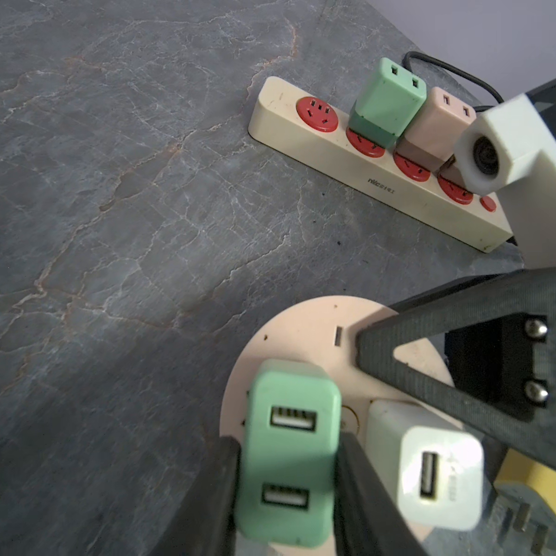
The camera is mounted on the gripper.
| L/R of the white plug at (424, 456) w.r.t. gripper | right |
| camera-to-white plug at (424, 456) distance | 4 inches |
